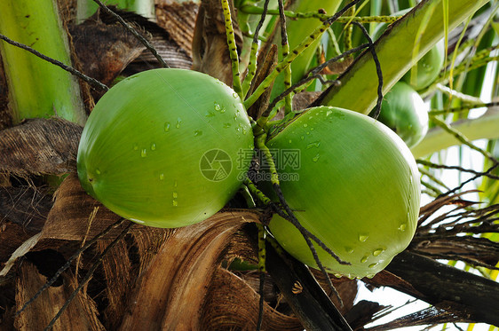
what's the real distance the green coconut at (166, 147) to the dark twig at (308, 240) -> ~20.2 centimetres
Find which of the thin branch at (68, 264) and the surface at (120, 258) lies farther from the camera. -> the surface at (120, 258)
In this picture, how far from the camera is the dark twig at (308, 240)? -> ~90.8 centimetres
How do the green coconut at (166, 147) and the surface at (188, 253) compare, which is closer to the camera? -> the green coconut at (166, 147)
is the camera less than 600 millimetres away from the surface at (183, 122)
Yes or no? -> no
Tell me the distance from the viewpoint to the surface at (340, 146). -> ~98.3 centimetres
